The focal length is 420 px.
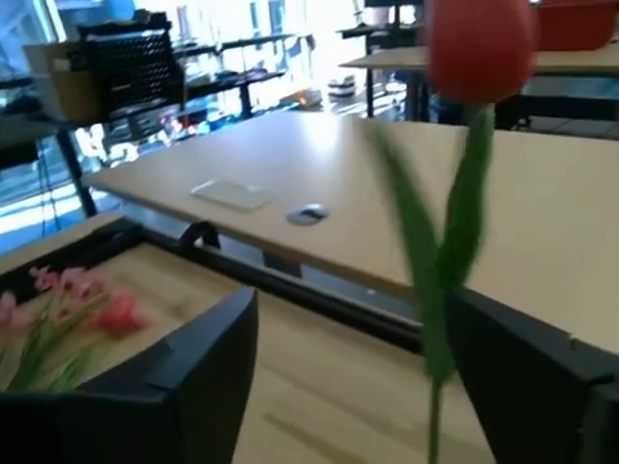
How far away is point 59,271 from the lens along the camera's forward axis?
0.616 metres

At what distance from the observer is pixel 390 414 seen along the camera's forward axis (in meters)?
0.367

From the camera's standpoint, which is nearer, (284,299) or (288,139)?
(284,299)

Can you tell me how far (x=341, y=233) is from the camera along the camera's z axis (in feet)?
2.249

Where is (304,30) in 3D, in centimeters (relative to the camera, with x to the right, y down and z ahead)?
(-4.7, -212.2, 439.3)

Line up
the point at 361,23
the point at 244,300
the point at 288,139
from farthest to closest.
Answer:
the point at 361,23 > the point at 288,139 > the point at 244,300

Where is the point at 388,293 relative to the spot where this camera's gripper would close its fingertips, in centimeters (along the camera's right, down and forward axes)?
(9.2, 6.2, 44.2)

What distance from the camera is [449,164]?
939mm

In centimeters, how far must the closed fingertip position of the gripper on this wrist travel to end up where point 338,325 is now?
38.0

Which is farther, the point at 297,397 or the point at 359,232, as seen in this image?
the point at 359,232

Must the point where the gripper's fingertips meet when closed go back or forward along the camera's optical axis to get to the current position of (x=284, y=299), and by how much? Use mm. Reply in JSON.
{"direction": "forward", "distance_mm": 423}

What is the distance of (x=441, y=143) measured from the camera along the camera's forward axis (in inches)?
42.47

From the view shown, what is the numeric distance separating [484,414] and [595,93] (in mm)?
3521

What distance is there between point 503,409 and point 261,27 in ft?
15.151

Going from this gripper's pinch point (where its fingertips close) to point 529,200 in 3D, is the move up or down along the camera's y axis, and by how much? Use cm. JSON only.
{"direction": "up", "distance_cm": 7.5}

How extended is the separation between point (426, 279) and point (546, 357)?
0.272 ft

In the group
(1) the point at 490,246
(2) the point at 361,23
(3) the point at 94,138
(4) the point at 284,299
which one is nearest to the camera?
(4) the point at 284,299

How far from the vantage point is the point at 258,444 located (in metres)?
0.354

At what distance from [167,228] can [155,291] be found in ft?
0.520

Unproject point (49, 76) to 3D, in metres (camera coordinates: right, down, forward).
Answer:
(-1.251, -0.748, 2.026)

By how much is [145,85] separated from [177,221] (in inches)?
68.84

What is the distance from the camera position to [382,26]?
3.507 metres

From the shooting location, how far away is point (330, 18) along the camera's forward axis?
438.4cm

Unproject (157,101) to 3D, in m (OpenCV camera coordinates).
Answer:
(-0.855, -0.739, 2.375)

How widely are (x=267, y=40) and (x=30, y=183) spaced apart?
2.510m

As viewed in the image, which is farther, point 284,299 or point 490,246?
point 490,246

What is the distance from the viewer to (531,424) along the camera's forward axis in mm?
70
